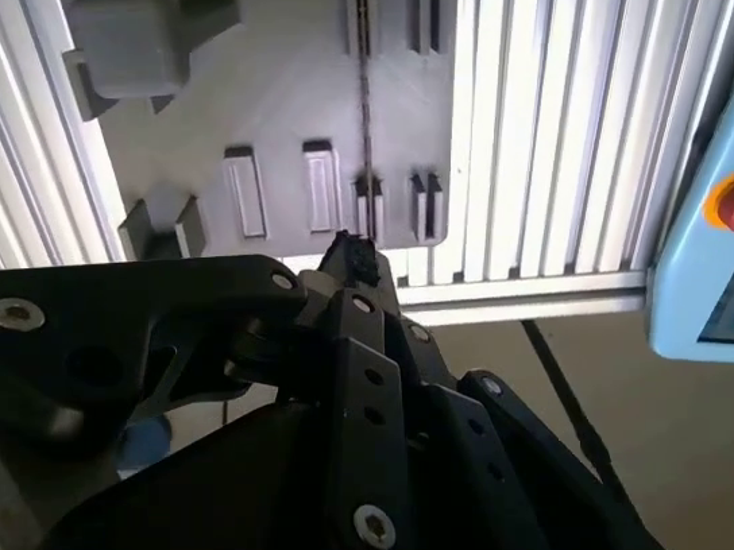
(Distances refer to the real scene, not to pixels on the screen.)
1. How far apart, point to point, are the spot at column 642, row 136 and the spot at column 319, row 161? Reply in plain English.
It comes to 20.2 centimeters.
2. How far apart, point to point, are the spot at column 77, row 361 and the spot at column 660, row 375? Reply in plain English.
It comes to 170.5 centimeters.
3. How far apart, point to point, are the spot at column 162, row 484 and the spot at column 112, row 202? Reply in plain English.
It comes to 31.6 centimeters.
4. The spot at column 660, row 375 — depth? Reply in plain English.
Roughly 151.6 centimeters from the viewpoint.
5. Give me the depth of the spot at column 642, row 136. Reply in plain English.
I'd say 34.0 centimeters.
